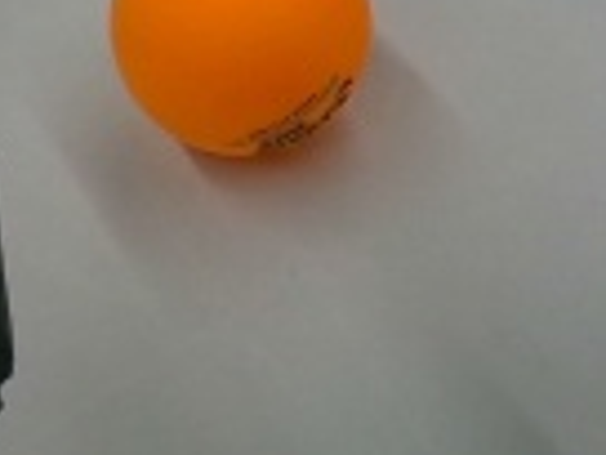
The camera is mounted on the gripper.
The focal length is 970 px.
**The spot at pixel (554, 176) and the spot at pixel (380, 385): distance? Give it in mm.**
47 mm

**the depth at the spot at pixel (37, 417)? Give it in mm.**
142 mm

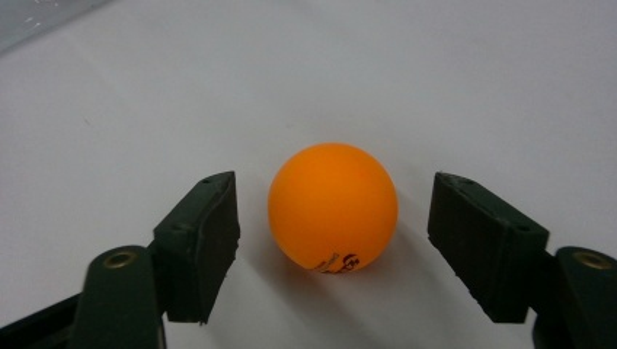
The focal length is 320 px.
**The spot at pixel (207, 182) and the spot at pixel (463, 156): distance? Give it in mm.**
100 mm

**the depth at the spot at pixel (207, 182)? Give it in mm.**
88 mm

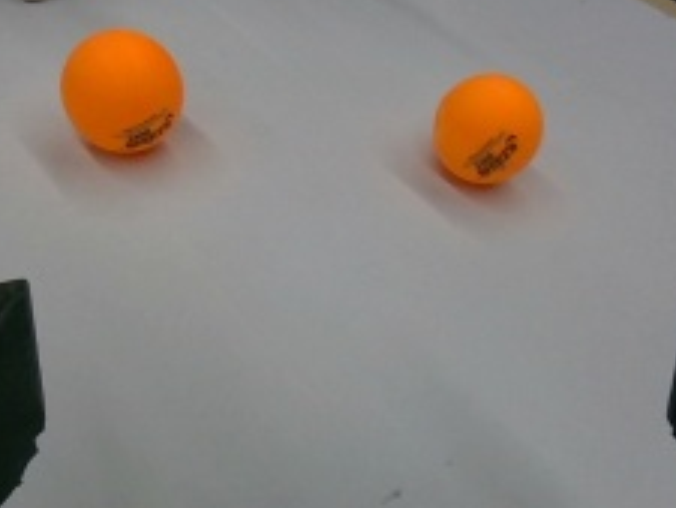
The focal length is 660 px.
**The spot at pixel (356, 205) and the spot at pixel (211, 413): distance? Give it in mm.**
98 mm

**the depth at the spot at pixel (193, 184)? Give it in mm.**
224 mm

